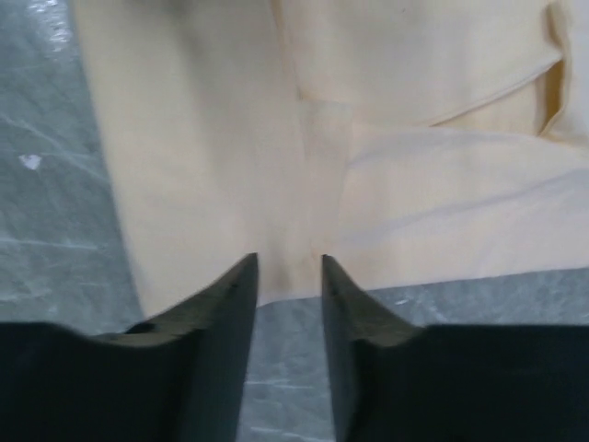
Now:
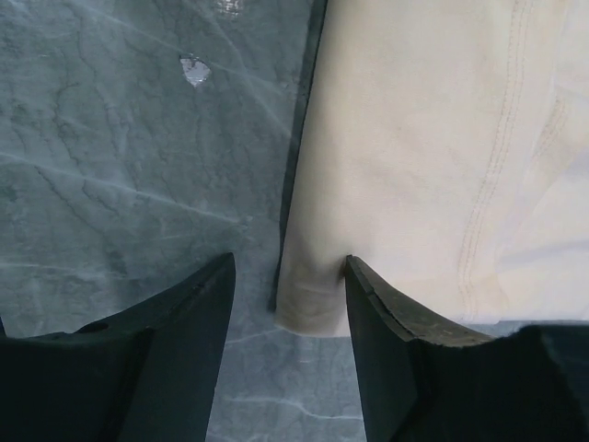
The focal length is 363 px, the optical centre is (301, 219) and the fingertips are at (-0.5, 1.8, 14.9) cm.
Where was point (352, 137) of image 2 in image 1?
[135, 181]
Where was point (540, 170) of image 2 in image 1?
[324, 167]
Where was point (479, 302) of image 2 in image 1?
[294, 278]
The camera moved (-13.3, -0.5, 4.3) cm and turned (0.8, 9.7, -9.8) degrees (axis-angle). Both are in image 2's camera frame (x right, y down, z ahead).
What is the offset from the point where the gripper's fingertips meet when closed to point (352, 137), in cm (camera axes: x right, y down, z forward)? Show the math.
Match in image 1: (135, 181)
Lens distortion: small
Without the rotation = (135, 181) rotated by (-0.8, -9.7, 9.8) degrees = (64, 147)
Disparity in x = 64 - 352 = -288 px
Pixels from centre = 64 - 301 = -237 px
Depth = (focal length * move right - pixels from centre * move ahead) / disparity = (363 * (-13.3) - (-237) * 4.3) / (-288) = (-4827.9 - (-1019.1)) / (-288) = -3808.8 / (-288) = 13.2 cm
Right of the camera = (x - centre x) * depth / focal length = (352 - 301) * 13.2 / 363 = 1.9 cm
Down from the camera = (y - centre y) * depth / focal length = (137 - 219) * 13.2 / 363 = -3.0 cm
From the fingertips = (right, down, depth) - fingertips = (1.9, -3.0, 13.2) - (-0.5, 1.8, 14.9) = (2.4, -4.8, -1.7) cm
Would the fingertips close on that exact spot? no
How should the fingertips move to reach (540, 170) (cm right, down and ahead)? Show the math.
Match in image 1: (324, 167)
Lens distortion: small
Without the rotation = (324, 167) rotated by (-0.8, -9.7, 9.8) degrees = (271, 171)
Disparity in x = 271 - 540 = -269 px
Pixels from centre = 271 - 301 = -30 px
Depth = (focal length * move right - pixels from centre * move ahead) / disparity = (363 * (-13.3) - (-30) * 4.3) / (-269) = (-4827.9 - (-129)) / (-269) = -4698.9 / (-269) = 17.5 cm
Right of the camera ~ 11.7 cm
Down from the camera ~ -2.4 cm
From the fingertips = (right, down, depth) - fingertips = (11.7, -2.4, 17.5) - (-0.5, 1.8, 14.9) = (12.2, -4.2, 2.6) cm
Would the fingertips close on that exact spot? no
